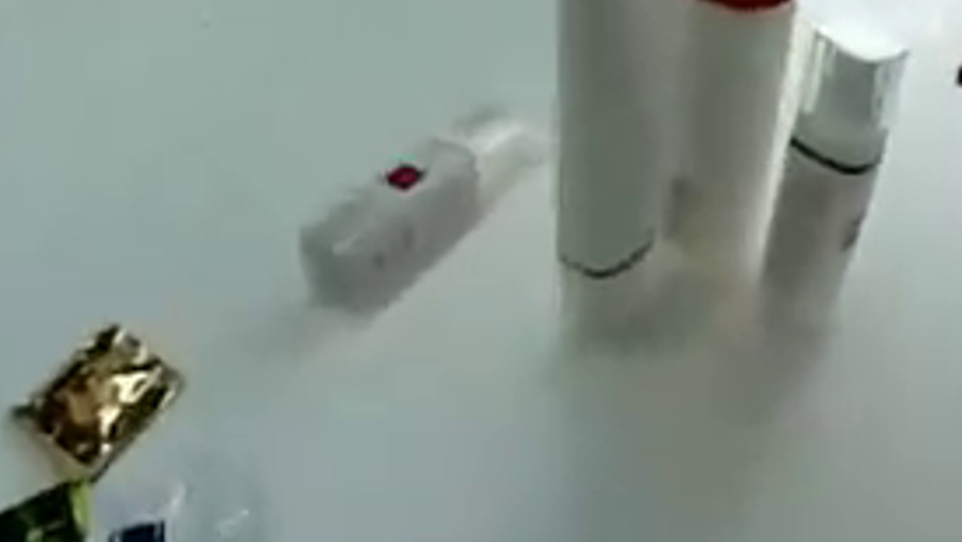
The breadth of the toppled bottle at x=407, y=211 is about 4.3 centimetres.
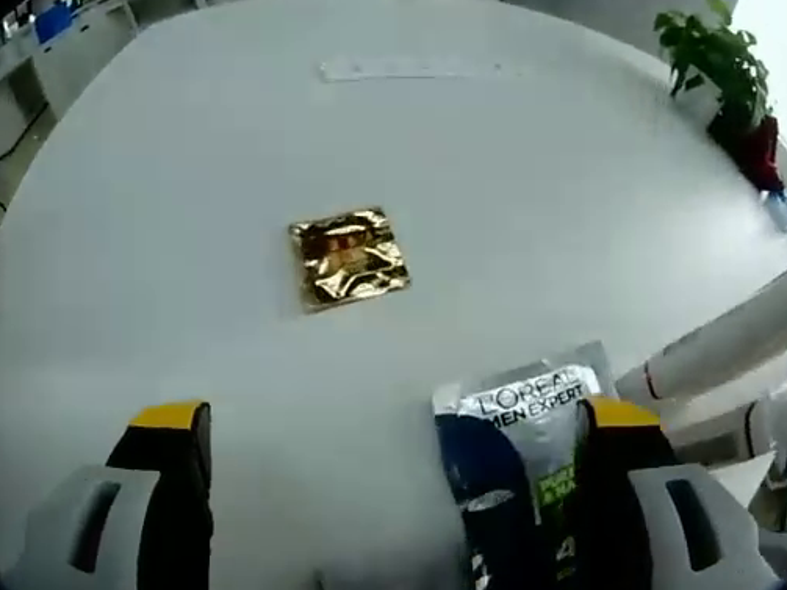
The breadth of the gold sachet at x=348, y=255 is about 6.1 centimetres.
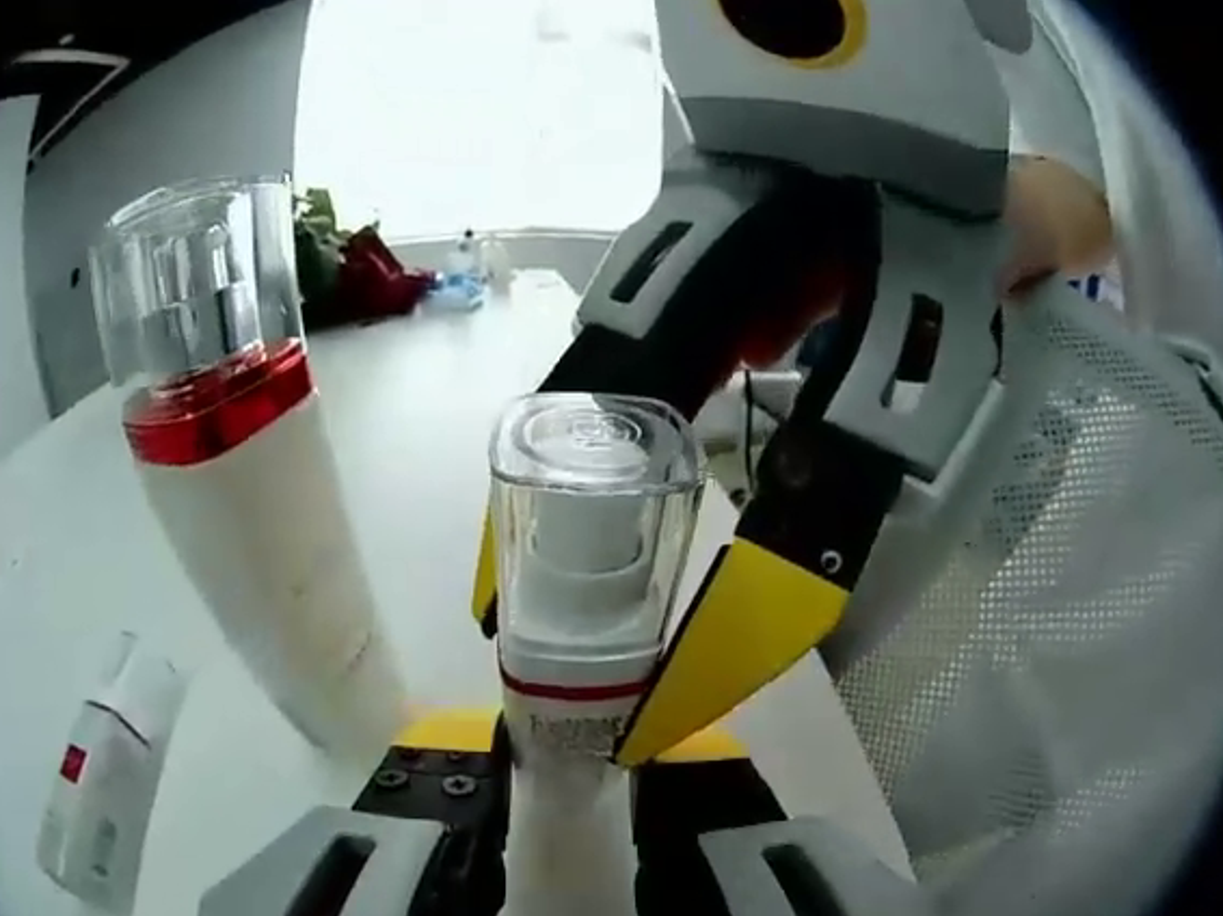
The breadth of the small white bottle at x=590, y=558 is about 3.0 centimetres.
